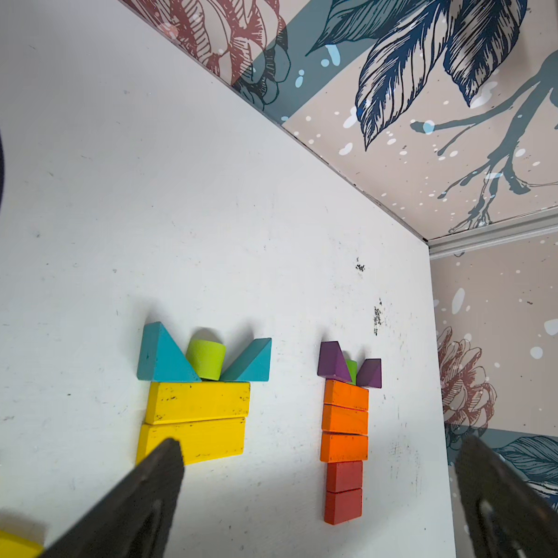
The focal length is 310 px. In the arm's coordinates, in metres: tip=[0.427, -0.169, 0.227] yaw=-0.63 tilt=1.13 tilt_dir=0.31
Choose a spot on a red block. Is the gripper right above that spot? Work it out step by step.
Red block: at (343, 502)
Where the gripper would land: (84, 419)
Offset right in the picture ~ 0.290 m
Offset up in the picture ~ -0.101 m
Picture right, in the arm's axes = (cos(yaw), sin(yaw)) = (cos(-0.63), sin(-0.63)) = (0.808, -0.589)
Picture up, in the arm's axes = (-sin(yaw), cos(yaw)) = (0.589, 0.808)
Move = offset right * picture right + offset up * picture up = 0.290 * (0.808, -0.589) + (-0.101) * (0.589, 0.808) = (0.175, -0.252) m
Goal = tip + move = (0.427, -0.169) + (0.175, -0.252) = (0.602, -0.421) m
Distance to move = sqrt(0.175**2 + (-0.252)**2) = 0.307 m
Lined up (within 0.02 m)? 0.307 >= 0.02, so no
